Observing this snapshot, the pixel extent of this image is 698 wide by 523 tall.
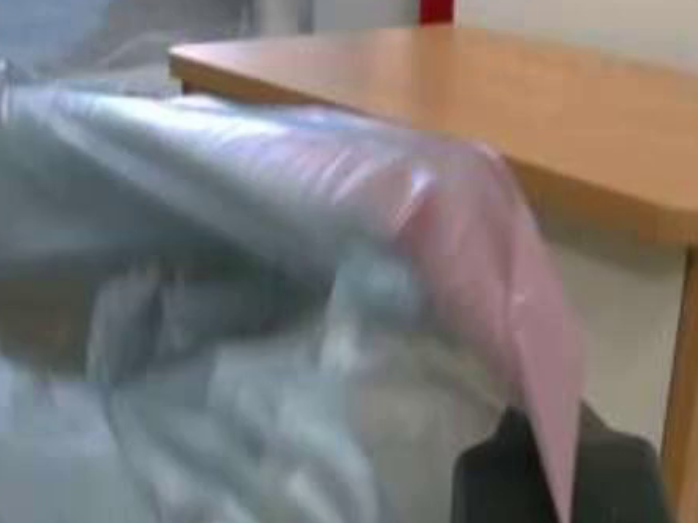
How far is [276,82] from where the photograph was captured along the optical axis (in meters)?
0.496

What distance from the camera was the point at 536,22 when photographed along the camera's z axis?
2.475ft

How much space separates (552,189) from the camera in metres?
0.365

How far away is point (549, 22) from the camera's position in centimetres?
74.4

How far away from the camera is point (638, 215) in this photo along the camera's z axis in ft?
1.103

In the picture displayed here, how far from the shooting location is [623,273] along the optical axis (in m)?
0.362
